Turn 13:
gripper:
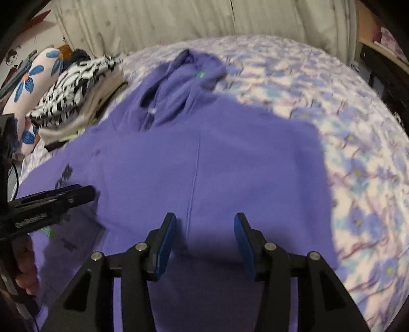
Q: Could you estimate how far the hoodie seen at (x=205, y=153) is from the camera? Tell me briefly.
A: The hoodie seen at (x=205, y=153) sits 18.0 cm from the camera.
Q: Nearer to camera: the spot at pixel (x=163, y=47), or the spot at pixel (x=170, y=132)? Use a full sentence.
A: Between the spot at pixel (x=170, y=132) and the spot at pixel (x=163, y=47), the nearer to the camera turns out to be the spot at pixel (x=170, y=132).
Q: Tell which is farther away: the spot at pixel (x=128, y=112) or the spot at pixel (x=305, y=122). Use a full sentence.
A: Ranking the spot at pixel (x=128, y=112) and the spot at pixel (x=305, y=122) by depth, the farther comes out as the spot at pixel (x=128, y=112).
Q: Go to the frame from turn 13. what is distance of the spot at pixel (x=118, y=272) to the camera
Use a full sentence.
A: The spot at pixel (x=118, y=272) has a depth from the camera of 6.1 cm.
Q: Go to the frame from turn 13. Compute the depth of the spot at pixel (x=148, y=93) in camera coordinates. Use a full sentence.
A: The range from the camera to the spot at pixel (x=148, y=93) is 26.7 cm.
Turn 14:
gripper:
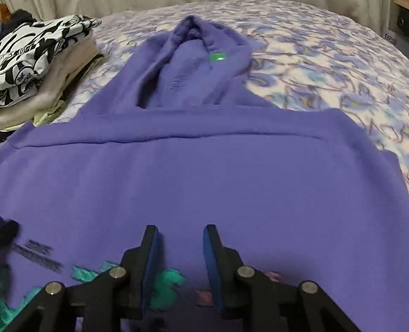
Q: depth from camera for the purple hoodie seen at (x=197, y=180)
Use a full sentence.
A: The distance from the camera to the purple hoodie seen at (x=197, y=180) is 14.6 cm.
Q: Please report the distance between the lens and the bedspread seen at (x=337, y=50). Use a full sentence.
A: The camera's distance to the bedspread seen at (x=337, y=50) comes out to 36.7 cm.
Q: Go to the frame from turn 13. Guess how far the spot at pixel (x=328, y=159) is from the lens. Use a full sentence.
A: The range from the camera to the spot at pixel (x=328, y=159) is 16.7 cm.
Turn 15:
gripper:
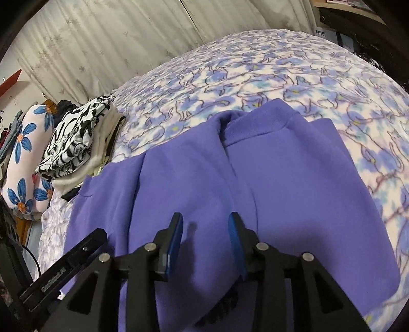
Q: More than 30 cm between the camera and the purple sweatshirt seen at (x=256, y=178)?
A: No
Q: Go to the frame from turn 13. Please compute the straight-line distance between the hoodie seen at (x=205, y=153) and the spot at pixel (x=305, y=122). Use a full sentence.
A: The distance of the hoodie seen at (x=205, y=153) from the spot at pixel (x=305, y=122) is about 15.3 cm.
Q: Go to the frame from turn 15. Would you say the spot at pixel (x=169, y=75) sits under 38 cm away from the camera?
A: No
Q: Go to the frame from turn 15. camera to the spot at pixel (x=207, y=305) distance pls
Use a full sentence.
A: Seen from the camera, the spot at pixel (x=207, y=305) lies at a depth of 8.5 cm.
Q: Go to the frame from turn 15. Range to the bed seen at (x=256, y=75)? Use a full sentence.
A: Looking through the camera, the bed seen at (x=256, y=75) is about 32.7 cm away.
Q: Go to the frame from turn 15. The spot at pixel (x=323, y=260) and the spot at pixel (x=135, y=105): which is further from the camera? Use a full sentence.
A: Comparing how far the spot at pixel (x=323, y=260) and the spot at pixel (x=135, y=105) are from the camera, the farther is the spot at pixel (x=135, y=105).
